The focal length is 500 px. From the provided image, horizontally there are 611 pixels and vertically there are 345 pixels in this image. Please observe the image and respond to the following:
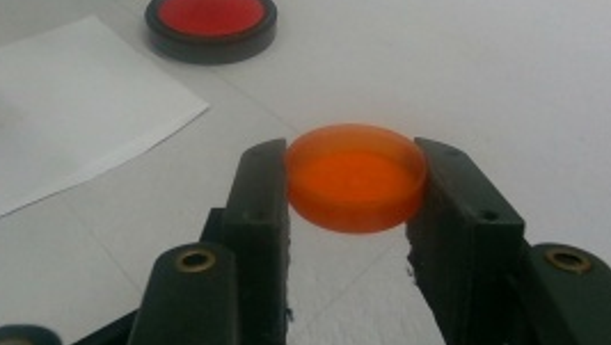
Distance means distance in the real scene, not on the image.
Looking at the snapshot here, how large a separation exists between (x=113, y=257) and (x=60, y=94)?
0.096 metres

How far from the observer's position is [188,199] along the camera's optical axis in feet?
0.617

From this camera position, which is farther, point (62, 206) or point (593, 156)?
point (593, 156)

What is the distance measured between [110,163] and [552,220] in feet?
0.571

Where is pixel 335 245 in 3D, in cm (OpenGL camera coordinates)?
(1.1, -2.6, -17.8)

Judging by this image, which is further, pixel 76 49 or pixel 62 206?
pixel 76 49

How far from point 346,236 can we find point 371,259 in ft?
0.041

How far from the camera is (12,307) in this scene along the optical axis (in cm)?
15.5

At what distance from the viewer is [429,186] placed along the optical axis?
8.0 centimetres

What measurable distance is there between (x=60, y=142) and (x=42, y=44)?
0.077 meters

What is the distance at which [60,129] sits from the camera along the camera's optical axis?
209 mm

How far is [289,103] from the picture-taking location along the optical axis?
23.0 cm

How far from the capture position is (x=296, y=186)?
0.265 feet

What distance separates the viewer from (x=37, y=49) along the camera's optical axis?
24.6 centimetres

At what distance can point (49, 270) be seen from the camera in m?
0.164

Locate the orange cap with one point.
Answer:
[353,179]

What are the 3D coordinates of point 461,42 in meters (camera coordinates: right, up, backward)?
(0.087, 0.073, -0.276)

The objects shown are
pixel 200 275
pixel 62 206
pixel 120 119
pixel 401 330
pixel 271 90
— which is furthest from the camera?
pixel 271 90
